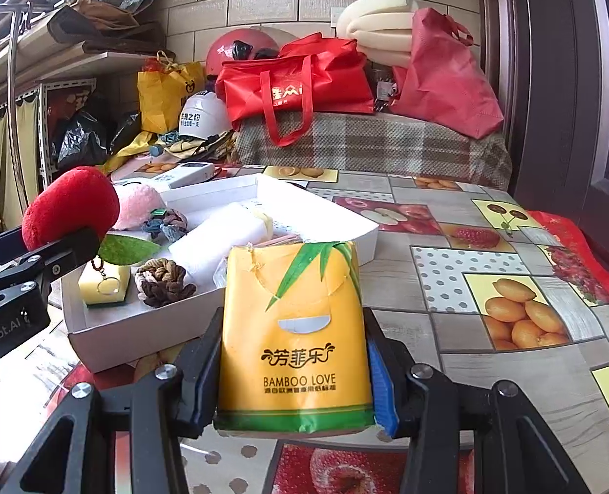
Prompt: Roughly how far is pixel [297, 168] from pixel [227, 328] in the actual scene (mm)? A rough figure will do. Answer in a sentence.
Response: distance from pixel [297, 168] to pixel [227, 328] is roughly 565mm

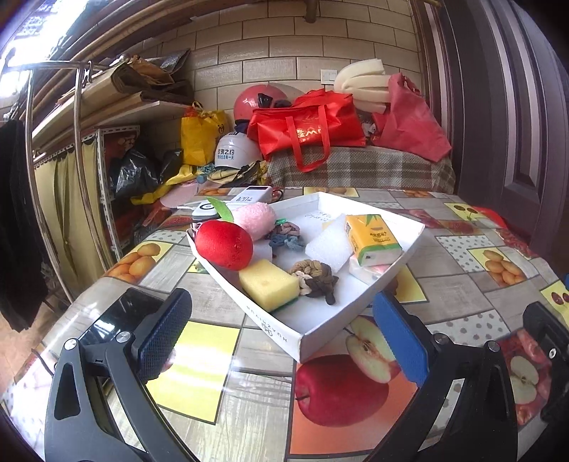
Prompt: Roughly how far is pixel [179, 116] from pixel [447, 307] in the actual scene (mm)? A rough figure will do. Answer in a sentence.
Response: distance from pixel [179, 116] to pixel [447, 307] is roughly 1265mm

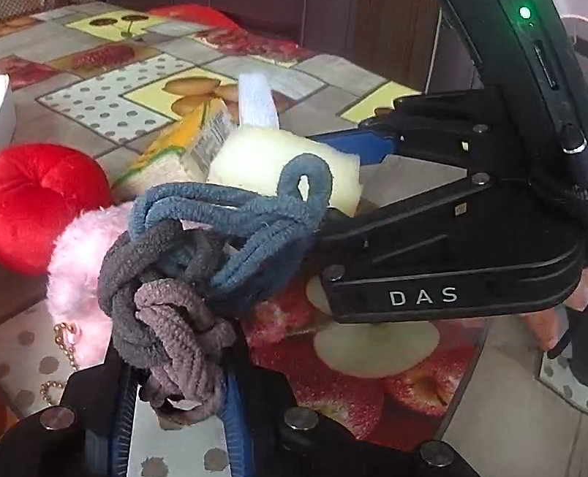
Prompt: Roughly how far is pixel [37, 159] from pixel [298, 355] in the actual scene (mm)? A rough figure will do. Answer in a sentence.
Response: distance from pixel [37, 159] to pixel [298, 355] is roughly 144mm

